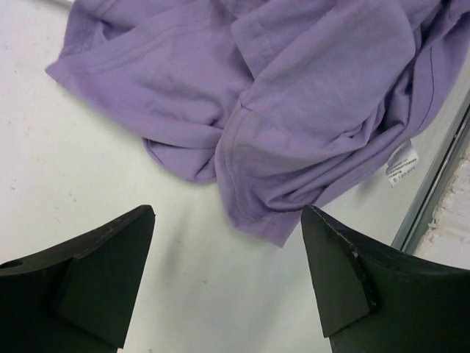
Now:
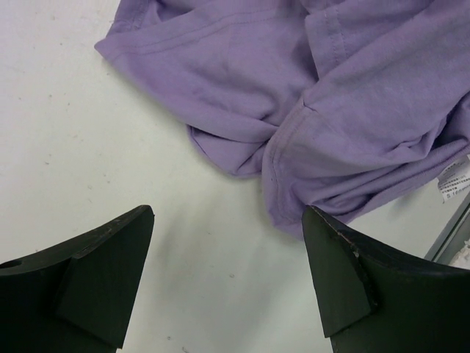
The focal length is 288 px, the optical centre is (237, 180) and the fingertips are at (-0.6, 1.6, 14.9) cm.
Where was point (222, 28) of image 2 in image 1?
[163, 41]
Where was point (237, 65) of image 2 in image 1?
[180, 74]
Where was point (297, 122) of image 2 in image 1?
[238, 123]
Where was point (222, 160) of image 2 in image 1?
[179, 168]
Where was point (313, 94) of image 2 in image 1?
[248, 95]
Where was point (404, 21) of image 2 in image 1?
[319, 18]
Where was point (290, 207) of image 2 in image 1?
[251, 207]
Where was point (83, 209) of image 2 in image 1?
[52, 229]
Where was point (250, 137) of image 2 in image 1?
[202, 143]
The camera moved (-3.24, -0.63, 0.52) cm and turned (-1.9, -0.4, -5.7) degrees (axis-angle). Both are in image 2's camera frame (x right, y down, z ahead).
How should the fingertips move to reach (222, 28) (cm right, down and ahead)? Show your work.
Same point in image 1: (163, 41)
Lens distortion: small
Corrected for the turn = (163, 41) rotated by (1.9, 0.4, 5.7) degrees = (179, 23)
Disparity in x = 179 - 222 = -43 px
Pixels from centre = 179 - 237 = -58 px
Depth = (focal length * move right - pixels from centre * move ahead) / disparity = (288 * (-3.24) - (-58) * 0.52) / (-43) = (-933.12 - (-30.16)) / (-43) = -902.96 / (-43) = 21.0 cm
Right of the camera = (x - centre x) * depth / focal length = (222 - 237) * 21.0 / 288 = -1.1 cm
Down from the camera = (y - centre y) * depth / focal length = (28 - 180) * 21.0 / 288 = -11.1 cm
Offset = (right, down, depth) - fingertips = (-1.1, -11.1, 21.0) - (-0.6, 1.6, 14.9) = (-0.5, -12.7, 6.1) cm
Would the fingertips close on that exact spot? no
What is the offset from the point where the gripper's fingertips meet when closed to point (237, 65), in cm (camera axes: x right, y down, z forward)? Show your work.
Same point in image 1: (180, 74)
Lens distortion: small
Corrected for the turn = (180, 74) rotated by (1.9, 0.4, 5.7) degrees = (193, 58)
Disparity in x = 193 - 237 = -44 px
Pixels from centre = 193 - 237 = -44 px
Depth = (focal length * move right - pixels from centre * move ahead) / disparity = (288 * (-3.24) - (-44) * 0.52) / (-44) = (-933.12 - (-22.88)) / (-44) = -910.24 / (-44) = 20.7 cm
Right of the camera = (x - centre x) * depth / focal length = (237 - 237) * 20.7 / 288 = 0.0 cm
Down from the camera = (y - centre y) * depth / focal length = (65 - 180) * 20.7 / 288 = -8.3 cm
Offset = (right, down, depth) - fingertips = (0.0, -8.3, 20.7) - (-0.6, 1.6, 14.9) = (0.6, -9.9, 5.8) cm
Would the fingertips close on that exact spot? no
